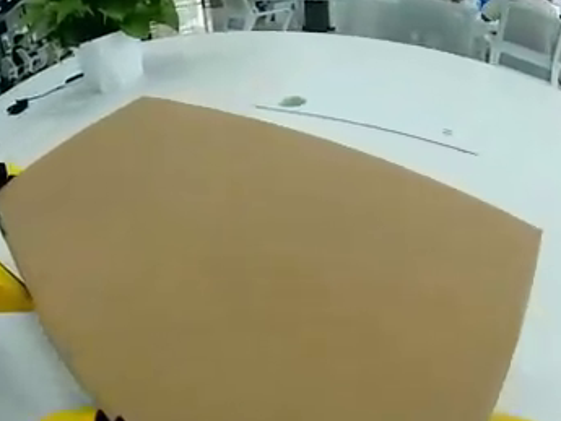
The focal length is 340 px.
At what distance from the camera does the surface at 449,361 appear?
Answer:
The depth is 82 millimeters.
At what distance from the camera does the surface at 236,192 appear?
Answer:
The depth is 149 millimeters.
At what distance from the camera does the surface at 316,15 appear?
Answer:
The depth is 4409 millimeters.
